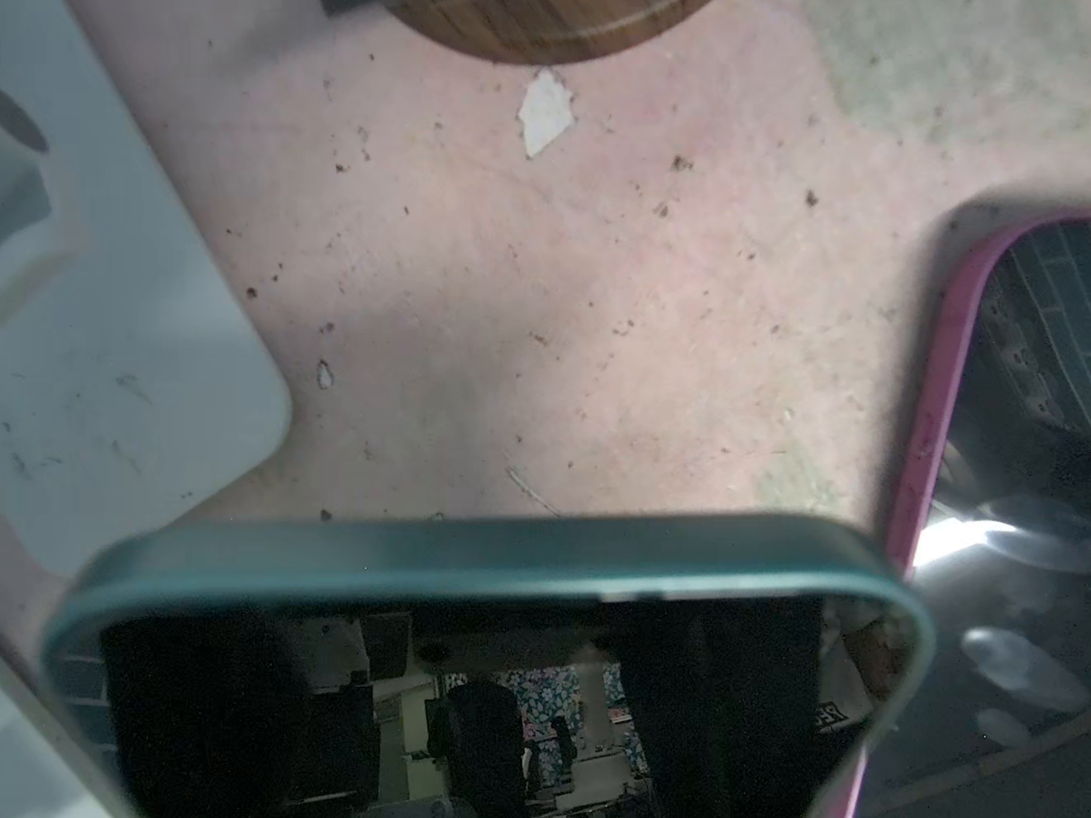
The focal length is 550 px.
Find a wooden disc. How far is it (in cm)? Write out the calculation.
Pixel: (549, 11)
Opposite edges: (391, 11), (693, 11)
Span in pixels = 693 - 391 = 302 px
True span ≈ 4.9 cm
Distance = focal length * true span / span in pixels = 550 * 4.9 / 302 = 8.9 cm
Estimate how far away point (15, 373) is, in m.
0.107
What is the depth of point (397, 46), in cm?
9.5
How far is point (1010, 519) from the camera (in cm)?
9.3
